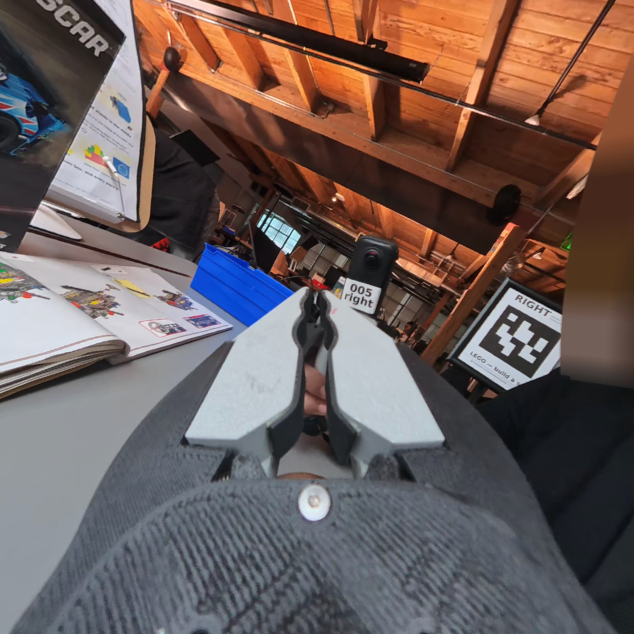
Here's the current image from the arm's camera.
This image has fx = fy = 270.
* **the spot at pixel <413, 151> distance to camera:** 390.8 centimetres
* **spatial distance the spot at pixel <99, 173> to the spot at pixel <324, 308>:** 51.2 centimetres
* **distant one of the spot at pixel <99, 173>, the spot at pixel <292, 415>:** the spot at pixel <99, 173>
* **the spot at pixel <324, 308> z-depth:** 11.9 centimetres
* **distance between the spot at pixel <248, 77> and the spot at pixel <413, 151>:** 303.4 centimetres
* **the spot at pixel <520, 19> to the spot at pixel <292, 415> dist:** 353.7 centimetres
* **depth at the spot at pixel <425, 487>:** 5.5 centimetres
